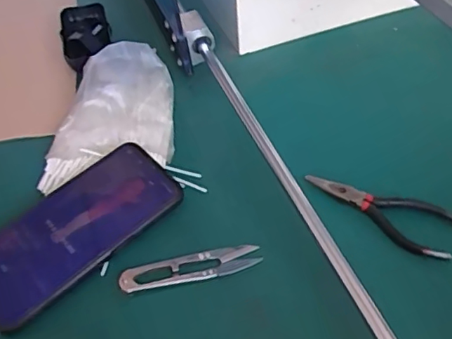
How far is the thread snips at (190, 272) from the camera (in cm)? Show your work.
Opposite edges: (118, 286), (261, 256)
Real size ≈ 10.8 cm
Size in the image = sqrt((261 - 118)^2 + (286 - 256)^2) = 146 px
Focal length ≈ 540 px
Distance from the camera = focal length * real size / size in the image = 540 * 10.8 / 146 = 39.9 cm
